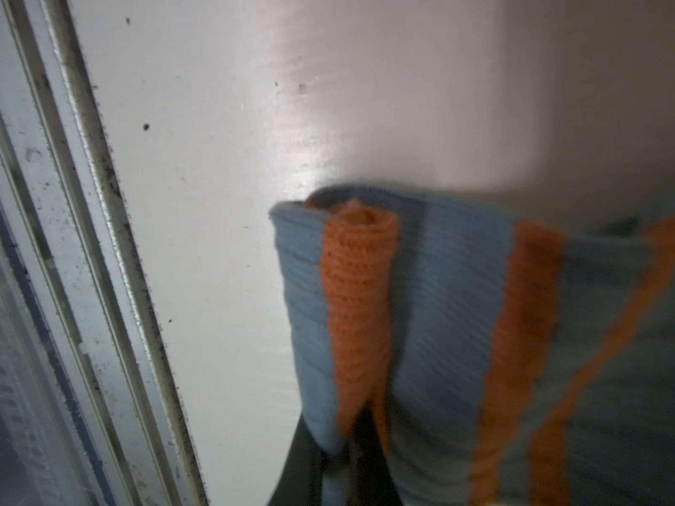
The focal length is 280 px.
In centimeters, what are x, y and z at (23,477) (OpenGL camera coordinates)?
(-20.0, -13.4, -18.1)

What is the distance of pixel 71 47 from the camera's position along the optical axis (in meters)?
0.09

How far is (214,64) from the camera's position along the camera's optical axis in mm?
82

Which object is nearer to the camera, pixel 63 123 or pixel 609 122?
pixel 609 122

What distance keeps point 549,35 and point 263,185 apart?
0.260ft

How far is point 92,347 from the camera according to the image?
0.13 metres

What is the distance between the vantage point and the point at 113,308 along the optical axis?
0.12 meters

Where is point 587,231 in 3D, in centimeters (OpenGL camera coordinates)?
(6.2, 0.5, -7.1)

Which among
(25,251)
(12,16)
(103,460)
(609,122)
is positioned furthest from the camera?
(103,460)

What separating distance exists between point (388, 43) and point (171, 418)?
0.16 meters

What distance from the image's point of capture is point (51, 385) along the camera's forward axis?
5.74 inches

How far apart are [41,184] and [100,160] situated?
0.102 feet

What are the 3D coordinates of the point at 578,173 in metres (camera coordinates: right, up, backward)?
(0.057, 0.018, -0.068)

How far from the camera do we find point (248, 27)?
77 millimetres

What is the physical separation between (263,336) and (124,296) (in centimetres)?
6.3

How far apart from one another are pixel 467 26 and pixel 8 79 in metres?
0.15

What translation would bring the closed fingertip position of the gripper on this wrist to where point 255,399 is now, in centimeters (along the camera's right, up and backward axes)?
(-3.1, -0.8, -2.1)

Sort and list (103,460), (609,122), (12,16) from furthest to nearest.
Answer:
(103,460) > (12,16) > (609,122)

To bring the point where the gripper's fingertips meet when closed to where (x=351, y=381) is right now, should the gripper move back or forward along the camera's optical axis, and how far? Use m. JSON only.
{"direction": "back", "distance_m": 0.025}

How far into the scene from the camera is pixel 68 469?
16.5cm

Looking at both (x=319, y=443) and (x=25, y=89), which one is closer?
(x=319, y=443)

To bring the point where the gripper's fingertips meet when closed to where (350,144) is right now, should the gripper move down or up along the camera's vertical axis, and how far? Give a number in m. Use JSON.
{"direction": "up", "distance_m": 0.077}

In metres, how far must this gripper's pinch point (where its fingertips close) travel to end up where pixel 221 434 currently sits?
0.07

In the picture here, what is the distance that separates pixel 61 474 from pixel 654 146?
29.3 cm

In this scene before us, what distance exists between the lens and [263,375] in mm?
112

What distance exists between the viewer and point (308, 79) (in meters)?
0.08

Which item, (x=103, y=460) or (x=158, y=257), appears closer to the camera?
(x=158, y=257)
